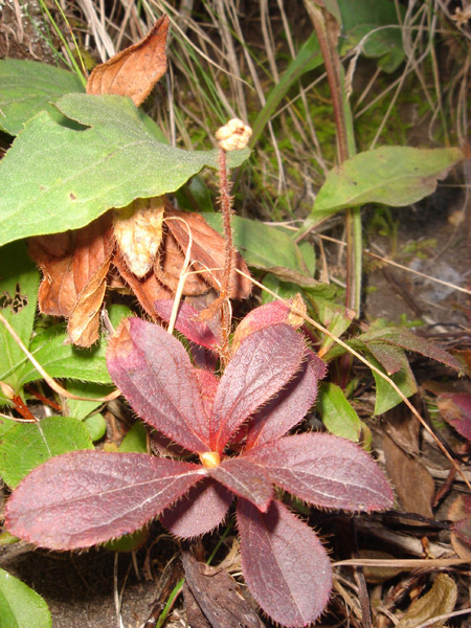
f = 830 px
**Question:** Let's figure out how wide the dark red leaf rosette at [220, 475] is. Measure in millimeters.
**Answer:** About 73 mm.

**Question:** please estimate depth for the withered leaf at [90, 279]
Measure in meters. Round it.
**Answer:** About 0.20 m.

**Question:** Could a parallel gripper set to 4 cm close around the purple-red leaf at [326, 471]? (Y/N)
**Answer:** Y.

